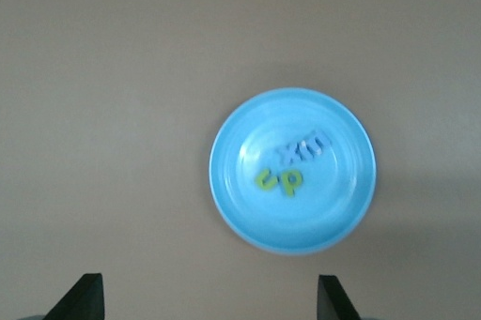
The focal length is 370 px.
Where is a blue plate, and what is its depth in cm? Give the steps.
Pixel: (293, 165)
Opposite edges: (209, 171), (375, 171)
Size in pixels = 375 - 209 = 166 px
Actual size ≈ 19.9 cm
Depth = focal length × actual size / size in pixels = 370 × 19.9 / 166 = 44.4 cm
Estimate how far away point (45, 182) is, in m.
0.492
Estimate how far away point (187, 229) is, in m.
0.476
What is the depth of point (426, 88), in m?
0.449
